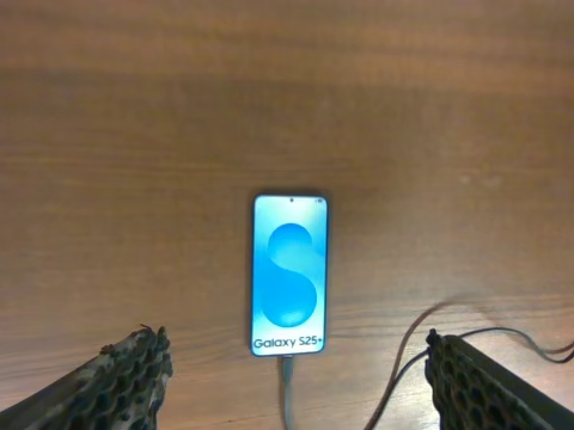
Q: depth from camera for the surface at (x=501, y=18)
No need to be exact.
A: 0.44 metres
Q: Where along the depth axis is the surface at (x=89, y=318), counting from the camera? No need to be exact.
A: 0.36 metres
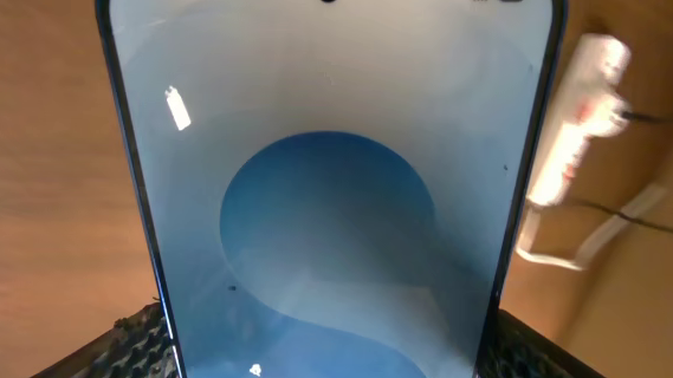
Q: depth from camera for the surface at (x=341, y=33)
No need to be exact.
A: 0.06 metres
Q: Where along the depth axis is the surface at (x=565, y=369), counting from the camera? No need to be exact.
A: 0.06 metres
